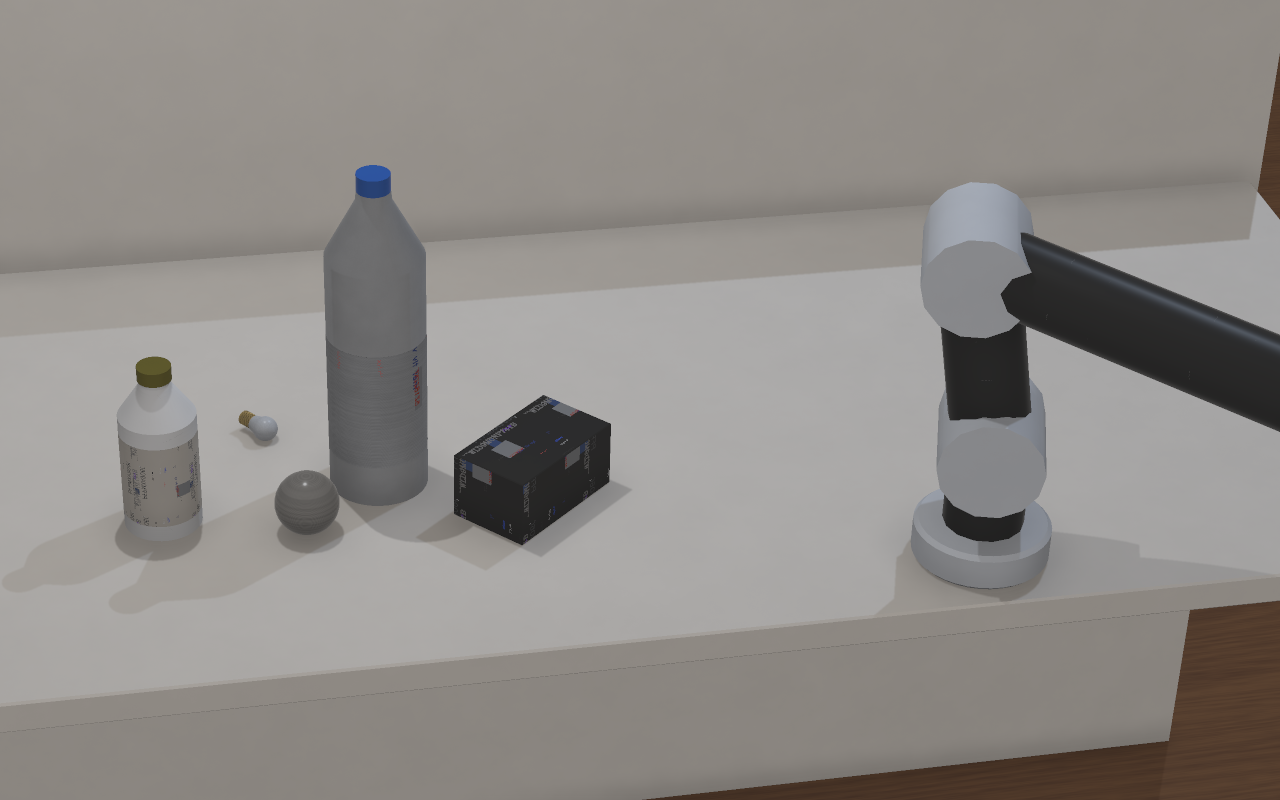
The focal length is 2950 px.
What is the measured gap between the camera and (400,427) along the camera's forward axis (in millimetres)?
2591

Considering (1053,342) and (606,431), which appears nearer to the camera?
(606,431)

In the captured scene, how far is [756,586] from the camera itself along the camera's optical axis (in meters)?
2.543

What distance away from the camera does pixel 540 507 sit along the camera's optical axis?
2.586m

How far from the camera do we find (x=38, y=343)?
284.3 centimetres

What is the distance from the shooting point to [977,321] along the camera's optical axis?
2.417m

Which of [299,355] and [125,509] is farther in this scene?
[299,355]

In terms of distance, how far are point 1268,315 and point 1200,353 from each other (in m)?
0.665

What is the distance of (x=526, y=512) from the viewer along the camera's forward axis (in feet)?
8.429

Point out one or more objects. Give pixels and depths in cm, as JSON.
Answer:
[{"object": "bulb", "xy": [259, 425], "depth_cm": 269.8}]

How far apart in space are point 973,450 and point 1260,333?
0.915 feet

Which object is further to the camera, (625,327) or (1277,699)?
(1277,699)

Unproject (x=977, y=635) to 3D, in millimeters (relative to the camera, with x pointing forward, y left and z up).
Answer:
(3467, -396, -276)

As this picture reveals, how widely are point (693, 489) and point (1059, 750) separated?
109.1 centimetres

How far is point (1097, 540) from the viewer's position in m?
2.617

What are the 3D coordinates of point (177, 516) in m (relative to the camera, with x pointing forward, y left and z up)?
(2.564, 0.401, -0.101)

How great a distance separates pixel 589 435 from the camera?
261.8 cm

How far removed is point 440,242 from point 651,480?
18.84 inches
